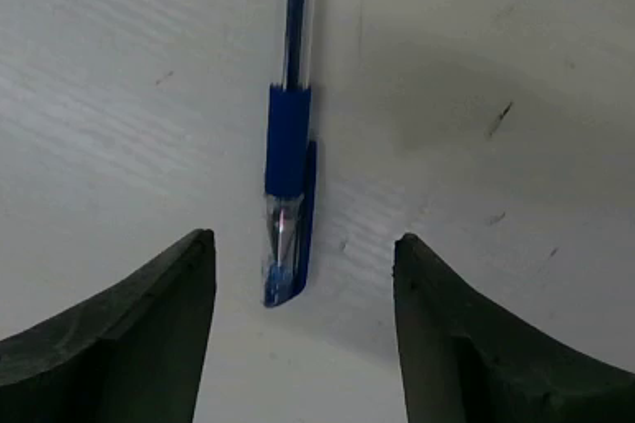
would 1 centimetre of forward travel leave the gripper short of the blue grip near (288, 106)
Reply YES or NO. YES
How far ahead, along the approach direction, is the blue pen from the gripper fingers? 3 centimetres
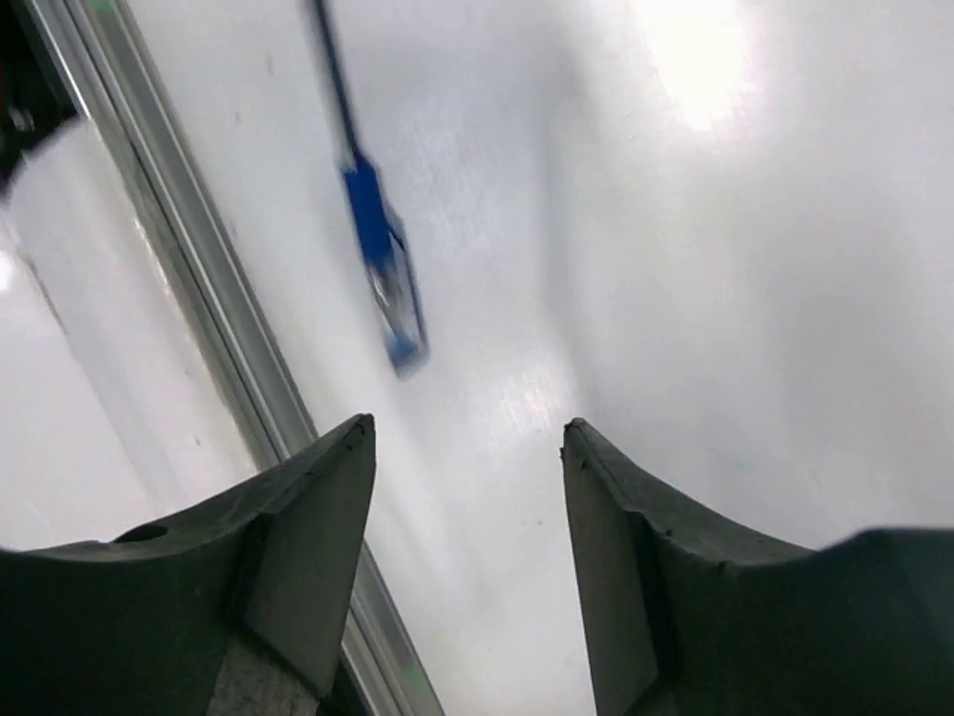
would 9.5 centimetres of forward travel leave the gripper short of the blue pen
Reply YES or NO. YES
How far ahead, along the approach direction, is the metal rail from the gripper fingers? 32 centimetres
